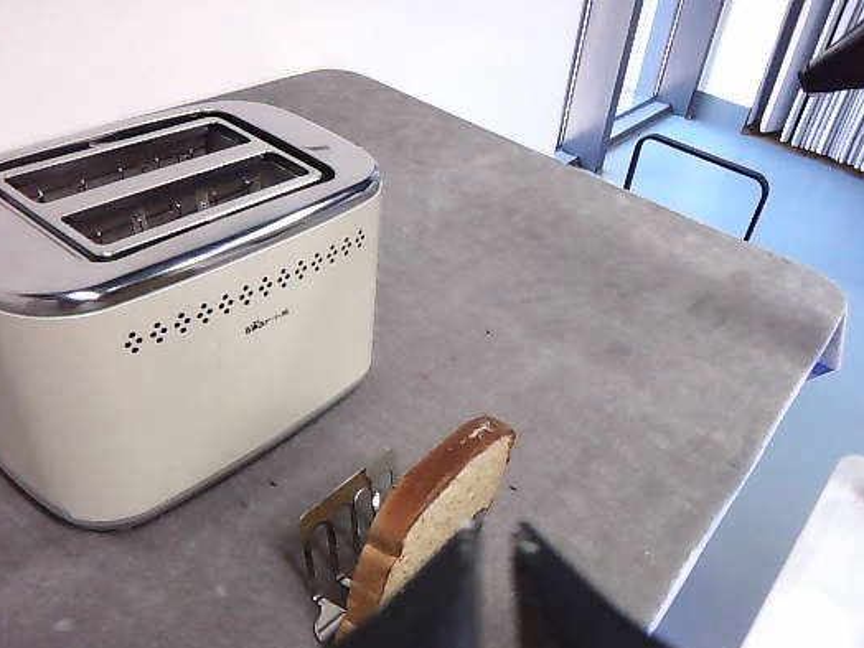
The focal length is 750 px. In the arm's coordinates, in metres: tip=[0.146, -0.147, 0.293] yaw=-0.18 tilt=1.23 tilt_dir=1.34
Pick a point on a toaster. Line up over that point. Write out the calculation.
Toaster: at (173, 315)
Spot straight below the gripper: below the picture
Error right in the picture ≈ -0.148 m
Error up in the picture ≈ 0.233 m
Picture right, in the arm's axes = (cos(yaw), sin(yaw)) = (cos(-0.18), sin(-0.18)) = (0.984, -0.179)
Picture up, in the arm's axes = (-sin(yaw), cos(yaw)) = (0.179, 0.984)
Move = error right · picture right + error up · picture up = -0.148 · (0.984, -0.179) + 0.233 · (0.179, 0.984) = (-0.104, 0.256) m
Target = tip + move = (0.146, -0.147) + (-0.104, 0.256) = (0.042, 0.109) m
Length of the move = √((-0.104)² + 0.256²) = 0.276 m
Lined up before the move (within 0.02 m)? 0.276 ≥ 0.02, so no
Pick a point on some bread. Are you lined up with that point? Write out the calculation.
Bread: at (439, 503)
Spot straight below the gripper: below the picture
Error right in the picture ≈ -0.007 m
Error up in the picture ≈ 0.140 m
Picture right, in the arm's axes = (cos(yaw), sin(yaw)) = (cos(-0.18), sin(-0.18)) = (0.984, -0.179)
Picture up, in the arm's axes = (-sin(yaw), cos(yaw)) = (0.179, 0.984)
Move = error right · picture right + error up · picture up = -0.007 · (0.984, -0.179) + 0.140 · (0.179, 0.984) = (0.018, 0.139) m
Target = tip + move = (0.146, -0.147) + (0.018, 0.139) = (0.164, -0.008) m
Length of the move = √(0.018² + 0.139²) = 0.140 m
Lined up (within 0.02 m)? 0.140 ≥ 0.02, so no
